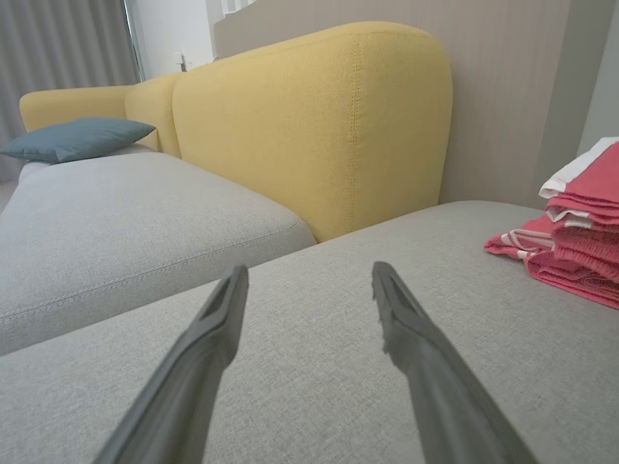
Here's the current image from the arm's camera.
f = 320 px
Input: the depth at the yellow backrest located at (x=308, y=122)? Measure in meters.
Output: 0.61
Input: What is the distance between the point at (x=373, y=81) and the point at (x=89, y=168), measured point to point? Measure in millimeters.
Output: 975
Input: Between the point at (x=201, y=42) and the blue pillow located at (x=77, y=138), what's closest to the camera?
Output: blue pillow located at (x=77, y=138)
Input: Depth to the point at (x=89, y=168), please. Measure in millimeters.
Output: 1035
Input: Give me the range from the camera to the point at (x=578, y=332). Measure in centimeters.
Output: 24
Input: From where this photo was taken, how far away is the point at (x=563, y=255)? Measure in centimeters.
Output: 28
